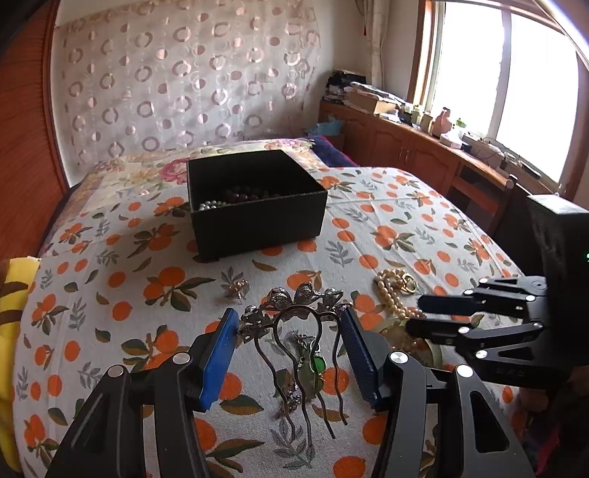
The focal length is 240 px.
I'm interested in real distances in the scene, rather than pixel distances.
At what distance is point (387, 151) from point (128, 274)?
170.2cm

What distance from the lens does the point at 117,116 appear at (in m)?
1.32

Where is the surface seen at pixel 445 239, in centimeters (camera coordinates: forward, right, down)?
(28.4, 21.5, -0.2)

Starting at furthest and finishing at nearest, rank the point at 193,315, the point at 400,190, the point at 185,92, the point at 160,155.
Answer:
the point at 185,92 → the point at 160,155 → the point at 400,190 → the point at 193,315

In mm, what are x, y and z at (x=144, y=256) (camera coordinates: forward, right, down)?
(208, -156, 16)

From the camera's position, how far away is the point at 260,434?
0.344 ft

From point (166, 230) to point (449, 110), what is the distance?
5.768 ft

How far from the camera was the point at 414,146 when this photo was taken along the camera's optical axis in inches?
50.51

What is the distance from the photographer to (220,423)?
0.11 meters

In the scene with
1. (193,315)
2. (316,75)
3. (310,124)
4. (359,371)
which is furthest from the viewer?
(310,124)

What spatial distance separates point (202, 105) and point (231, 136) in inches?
16.25

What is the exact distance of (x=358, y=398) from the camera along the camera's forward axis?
12.8cm

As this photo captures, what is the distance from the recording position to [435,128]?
130.2 centimetres

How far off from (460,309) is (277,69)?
2196mm

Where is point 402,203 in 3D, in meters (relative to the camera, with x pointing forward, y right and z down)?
(0.345, 0.171, -0.058)

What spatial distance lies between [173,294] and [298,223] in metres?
0.14

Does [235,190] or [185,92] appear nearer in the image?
[235,190]

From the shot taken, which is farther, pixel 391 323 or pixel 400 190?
pixel 400 190

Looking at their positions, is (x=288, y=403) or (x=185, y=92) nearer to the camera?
(x=288, y=403)

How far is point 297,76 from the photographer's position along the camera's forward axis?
1.77 meters

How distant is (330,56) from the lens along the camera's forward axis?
5.743 ft

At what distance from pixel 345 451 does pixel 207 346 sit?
0.369 ft

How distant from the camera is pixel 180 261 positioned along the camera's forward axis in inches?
8.24
